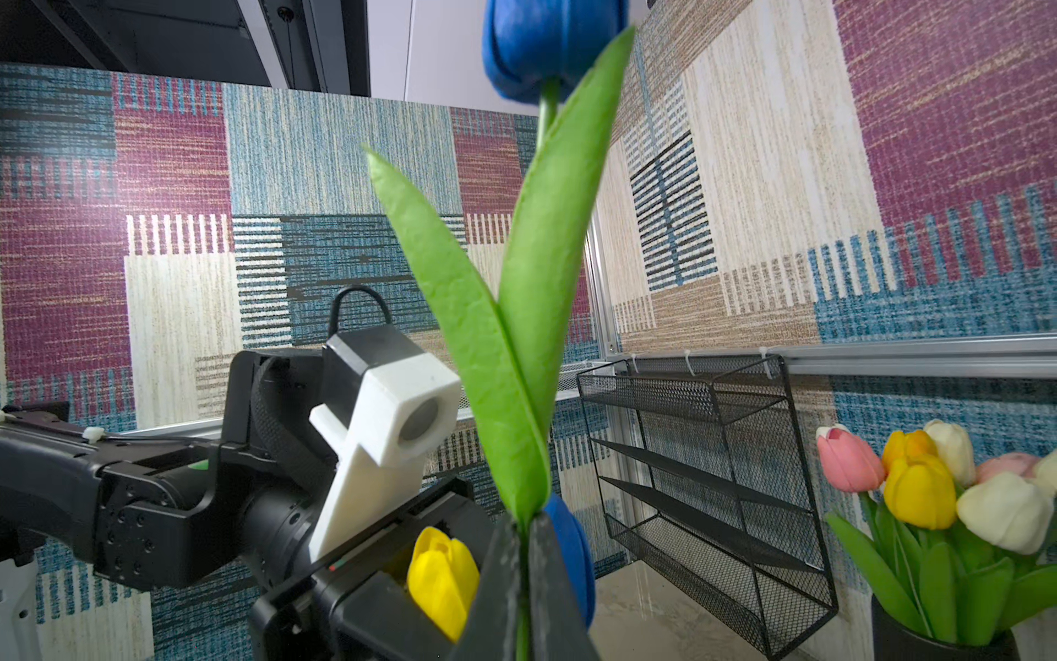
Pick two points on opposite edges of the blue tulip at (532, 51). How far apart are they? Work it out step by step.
Actual span ≈ 2.8 cm
Edge pixels: (483, 51), (600, 51)
Span in the image = 600 − 483 = 117 px
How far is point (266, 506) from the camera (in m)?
0.20
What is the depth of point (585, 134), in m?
0.08
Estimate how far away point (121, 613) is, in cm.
52.9
